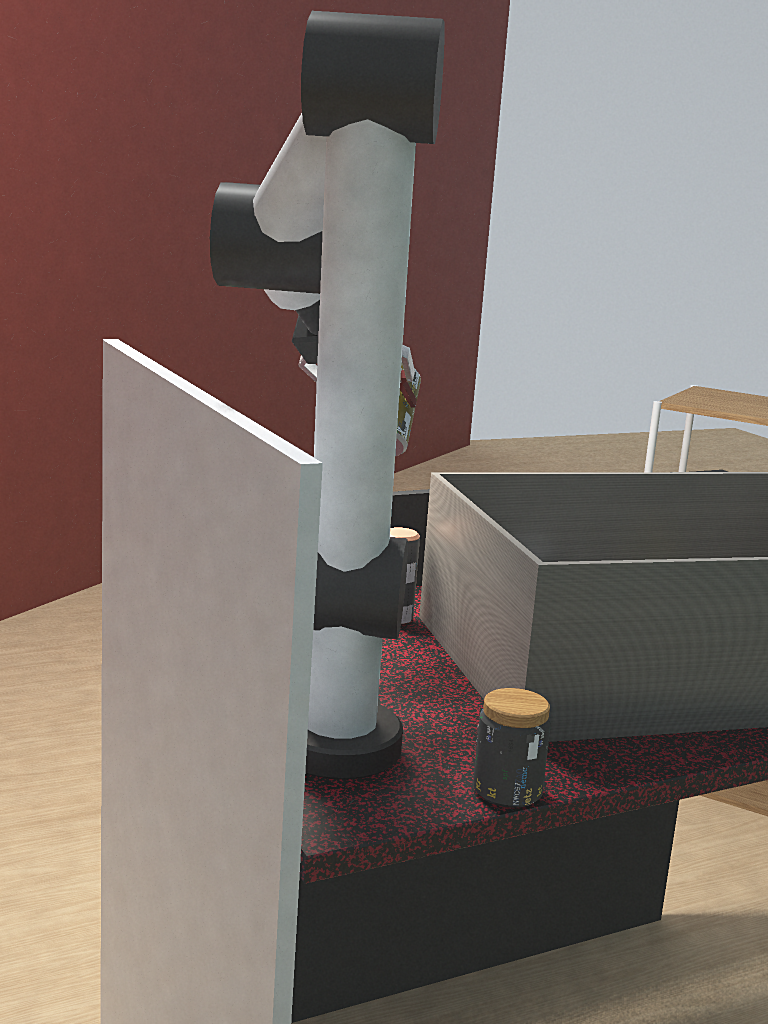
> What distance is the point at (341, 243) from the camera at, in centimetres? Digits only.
113
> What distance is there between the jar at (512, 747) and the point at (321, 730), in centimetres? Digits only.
21
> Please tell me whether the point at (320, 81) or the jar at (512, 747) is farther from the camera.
jar at (512, 747)
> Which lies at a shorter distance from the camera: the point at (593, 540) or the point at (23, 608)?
point at (593, 540)
